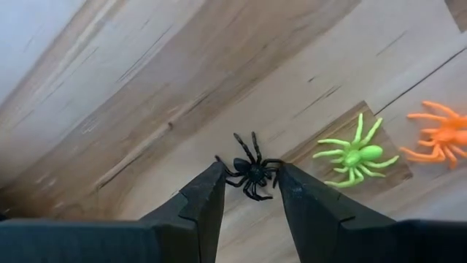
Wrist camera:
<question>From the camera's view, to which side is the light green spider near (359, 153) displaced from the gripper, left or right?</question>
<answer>right</answer>
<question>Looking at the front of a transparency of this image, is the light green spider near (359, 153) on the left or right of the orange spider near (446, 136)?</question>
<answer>left</answer>
